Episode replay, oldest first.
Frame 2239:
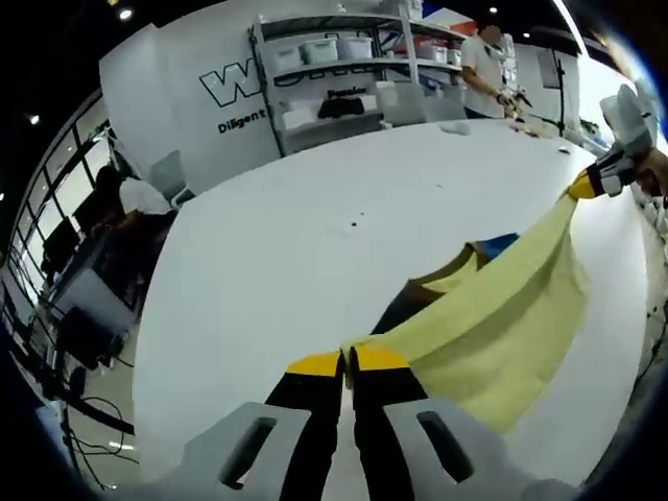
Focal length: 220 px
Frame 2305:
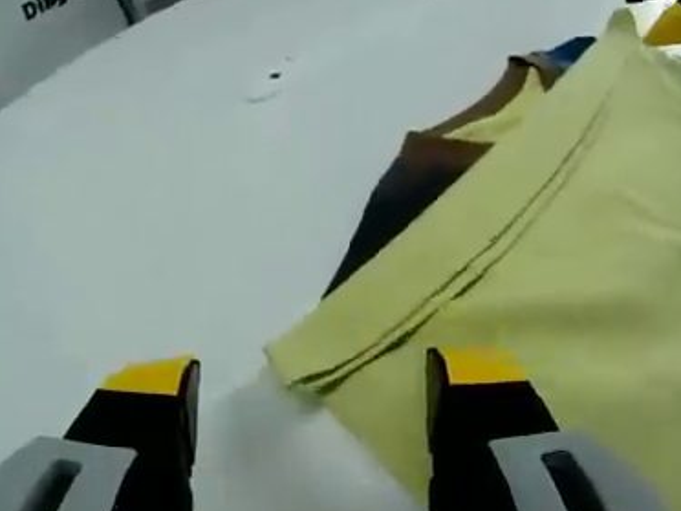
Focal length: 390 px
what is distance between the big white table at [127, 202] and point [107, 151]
9.8 cm

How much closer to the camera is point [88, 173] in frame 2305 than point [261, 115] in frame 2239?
169.2 cm

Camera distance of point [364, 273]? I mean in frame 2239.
30.3 cm

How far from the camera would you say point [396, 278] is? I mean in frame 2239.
28.7 cm

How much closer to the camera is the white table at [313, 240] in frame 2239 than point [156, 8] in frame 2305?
102.7 cm

